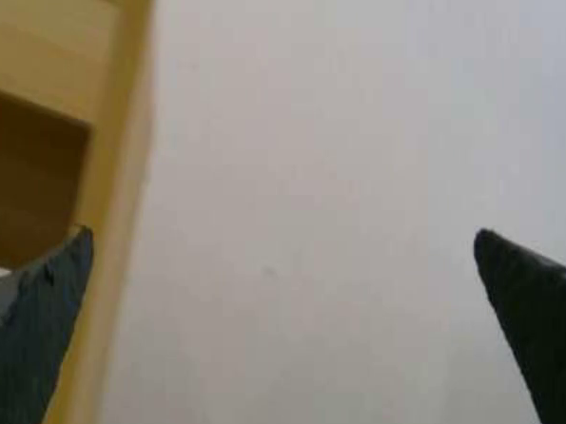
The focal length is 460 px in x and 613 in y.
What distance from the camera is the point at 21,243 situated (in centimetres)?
64.8

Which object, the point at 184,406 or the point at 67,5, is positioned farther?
the point at 184,406

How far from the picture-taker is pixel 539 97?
1.23 meters

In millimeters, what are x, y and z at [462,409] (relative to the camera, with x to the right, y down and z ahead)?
(433, 360, 1134)

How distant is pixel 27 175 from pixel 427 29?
0.93 m

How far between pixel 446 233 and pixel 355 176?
25.3 centimetres

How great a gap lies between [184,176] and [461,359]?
741 mm

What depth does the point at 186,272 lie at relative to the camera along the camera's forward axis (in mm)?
1004

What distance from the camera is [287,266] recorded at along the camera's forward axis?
1.05m

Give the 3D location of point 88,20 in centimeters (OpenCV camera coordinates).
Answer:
(-15.5, -11.4, 36.1)

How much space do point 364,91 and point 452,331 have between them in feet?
1.58

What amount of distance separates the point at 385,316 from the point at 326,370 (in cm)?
17.1

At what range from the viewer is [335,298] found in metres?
1.08

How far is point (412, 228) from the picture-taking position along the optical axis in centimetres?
112.8

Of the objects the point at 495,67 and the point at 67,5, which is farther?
the point at 495,67

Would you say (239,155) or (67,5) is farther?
(239,155)

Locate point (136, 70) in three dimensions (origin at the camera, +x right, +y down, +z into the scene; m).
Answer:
(-0.117, -0.084, 0.363)

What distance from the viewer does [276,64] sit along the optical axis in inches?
42.21

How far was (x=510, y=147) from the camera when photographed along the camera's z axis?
1203 millimetres

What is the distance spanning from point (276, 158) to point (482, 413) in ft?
2.26

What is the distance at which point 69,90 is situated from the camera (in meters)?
0.35
